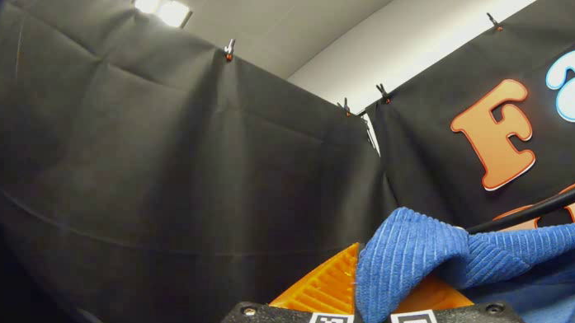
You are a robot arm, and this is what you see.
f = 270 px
Compare the depth of pixel (360, 156) and pixel (320, 157). Which is farther?
Answer:
Pixel (360, 156) is farther.
Let me know the depth of pixel (536, 64).
Answer:
I'd say 46.3 centimetres.
Looking at this photo, is pixel (291, 203) or pixel (475, 5) farther from where the picture was taken?
Answer:
Pixel (475, 5) is the more distant one.
What's the range from the camera to pixel (257, 261)?
Answer:
53.5 centimetres from the camera.
In this picture, how far from the camera is pixel (447, 165)?
Answer:
Somewhere near 71.9 centimetres.
